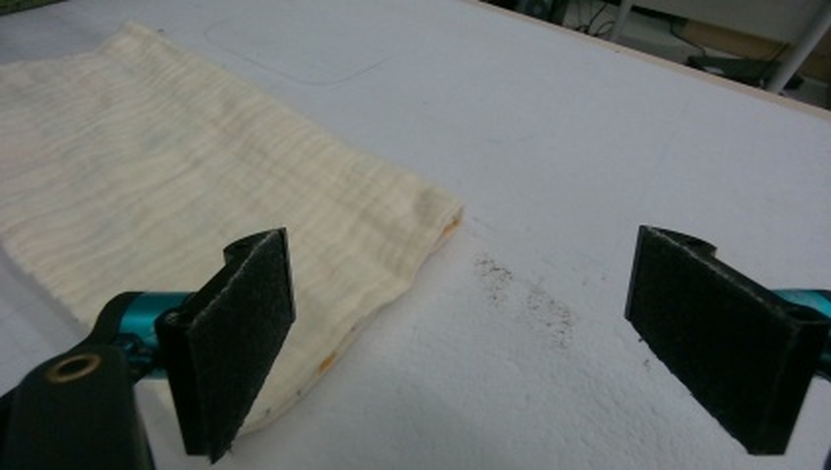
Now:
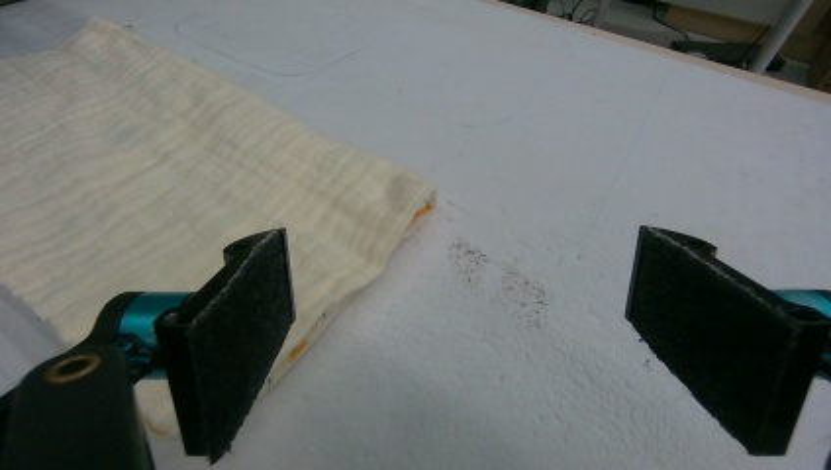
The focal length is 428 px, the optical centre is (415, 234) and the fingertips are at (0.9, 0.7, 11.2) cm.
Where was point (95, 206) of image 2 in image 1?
[129, 210]
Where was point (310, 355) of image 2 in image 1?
[338, 367]
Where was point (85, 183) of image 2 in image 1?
[119, 186]
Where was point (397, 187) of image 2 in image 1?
[425, 202]
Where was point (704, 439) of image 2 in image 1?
out of view
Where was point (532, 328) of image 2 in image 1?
[557, 348]
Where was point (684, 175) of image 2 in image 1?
[709, 197]
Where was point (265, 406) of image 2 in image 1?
[293, 417]
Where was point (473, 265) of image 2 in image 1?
[498, 282]
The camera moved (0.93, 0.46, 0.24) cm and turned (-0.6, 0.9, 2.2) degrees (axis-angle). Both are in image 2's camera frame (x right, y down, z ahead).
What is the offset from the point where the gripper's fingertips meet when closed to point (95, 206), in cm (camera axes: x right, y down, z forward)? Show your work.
Same point in image 1: (129, 210)
Lens distortion: small
With the camera's turn undone = (129, 210) rotated by (0.6, -0.9, -2.2) degrees = (118, 216)
Parallax in x = 118 - 95 = 23 px
Pixels from centre = 118 - 415 = -297 px
Depth = (focal length × move right - pixels from centre × move ahead) / parallax = (428 × 0.93 - (-297) × 0.24) / 23 = (398.04 - (-71.28)) / 23 = 469.32 / 23 = 20.4 cm
Right of the camera ≈ -15.5 cm
Down from the camera ≈ -1.3 cm
Offset = (right, down, depth) - fingertips = (-15.5, -1.3, 20.4) - (0.9, 0.7, 11.2) = (-16.4, -2.0, 9.2) cm
If I closed now, would that point be between the fingertips? no
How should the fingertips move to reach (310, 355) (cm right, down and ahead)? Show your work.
Same point in image 1: (338, 367)
Lens distortion: small
With the camera's turn undone = (338, 367) rotated by (0.6, -0.9, -2.2) degrees = (336, 365)
Parallax in x = 336 - 310 = 26 px
Pixels from centre = 336 - 415 = -79 px
Depth = (focal length × move right - pixels from centre × move ahead) / parallax = (428 × 0.93 - (-79) × 0.24) / 26 = (398.04 - (-18.96)) / 26 = 417 / 26 = 16.0 cm
Right of the camera = (x - centre x) × depth / focal length = (310 - 415) × 16.0 / 428 = -3.9 cm
Down from the camera = (y - centre y) × depth / focal length = (355 - 234) × 16.0 / 428 = 4.5 cm
Offset = (right, down, depth) - fingertips = (-3.9, 4.5, 16.0) - (0.9, 0.7, 11.2) = (-4.8, 3.8, 4.8) cm
If I closed now, would that point be between the fingertips? no
